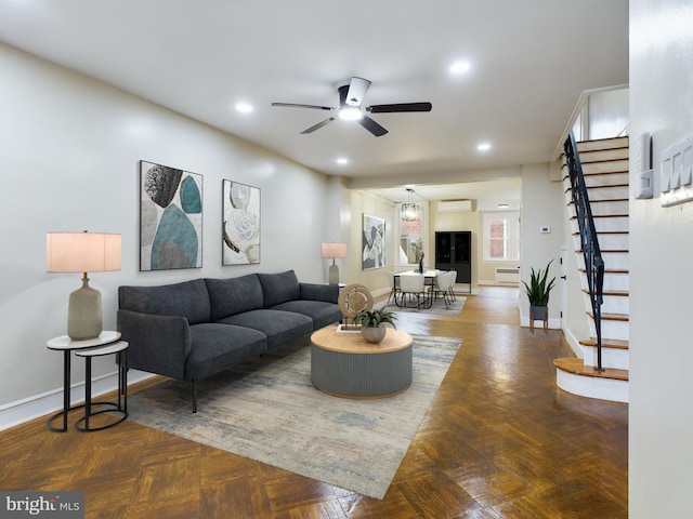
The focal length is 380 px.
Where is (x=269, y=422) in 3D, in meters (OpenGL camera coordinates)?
(-0.55, -1.16, -2.68)

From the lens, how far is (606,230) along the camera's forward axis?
162 inches

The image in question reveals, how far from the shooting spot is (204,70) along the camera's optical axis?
306cm

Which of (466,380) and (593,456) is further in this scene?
(466,380)

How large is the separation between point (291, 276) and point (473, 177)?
12.2 ft

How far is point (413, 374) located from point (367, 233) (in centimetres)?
555

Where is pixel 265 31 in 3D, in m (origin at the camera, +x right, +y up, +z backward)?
(-0.54, 1.53, -2.53)

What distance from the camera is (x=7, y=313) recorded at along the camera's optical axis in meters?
2.66

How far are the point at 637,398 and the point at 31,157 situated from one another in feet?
12.4

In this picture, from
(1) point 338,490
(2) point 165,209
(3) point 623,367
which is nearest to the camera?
(1) point 338,490

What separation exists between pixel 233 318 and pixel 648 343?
142 inches

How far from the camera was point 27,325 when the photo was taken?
9.09 feet

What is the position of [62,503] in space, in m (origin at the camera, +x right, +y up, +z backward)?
(-1.40, -1.20, -1.85)

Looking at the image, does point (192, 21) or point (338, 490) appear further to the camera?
point (192, 21)

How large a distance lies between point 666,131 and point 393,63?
7.88 ft

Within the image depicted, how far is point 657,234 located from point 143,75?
3.61 metres

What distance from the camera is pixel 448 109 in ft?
12.6

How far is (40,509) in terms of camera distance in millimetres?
1836

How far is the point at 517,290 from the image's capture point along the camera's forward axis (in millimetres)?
10875

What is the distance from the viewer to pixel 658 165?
3.13 ft

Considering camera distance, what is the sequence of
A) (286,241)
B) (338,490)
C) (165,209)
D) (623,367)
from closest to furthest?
(338,490), (623,367), (165,209), (286,241)

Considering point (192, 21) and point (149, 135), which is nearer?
point (192, 21)

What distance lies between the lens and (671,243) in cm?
89
